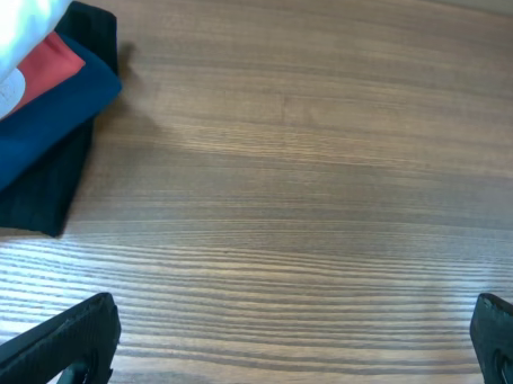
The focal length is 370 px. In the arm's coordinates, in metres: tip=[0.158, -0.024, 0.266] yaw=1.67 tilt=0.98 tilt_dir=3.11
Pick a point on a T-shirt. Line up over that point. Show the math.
T-shirt: pixel (51, 64)
Where the gripper would land: (237, 364)
Offset right in the image ≈ -0.181 m
Offset up in the image ≈ 0.217 m
Image right, in the arm's axes = (cos(yaw), sin(yaw)) = (cos(1.67), sin(1.67)) = (-0.099, 0.995)
Image up, in the arm's axes = (-sin(yaw), cos(yaw)) = (-0.995, -0.099)
Move = offset right * image right + offset up * image up = -0.181 * (-0.099, 0.995) + 0.217 * (-0.995, -0.099) = (-0.198, -0.202) m
Goal = tip + move = (0.158, -0.024) + (-0.198, -0.202) = (-0.040, -0.226) m
Distance to move = sqrt((-0.198)^2 + (-0.202)^2) = 0.283 m
Lined up to begin with (within 0.02 m)? 0.283 >= 0.02, so no
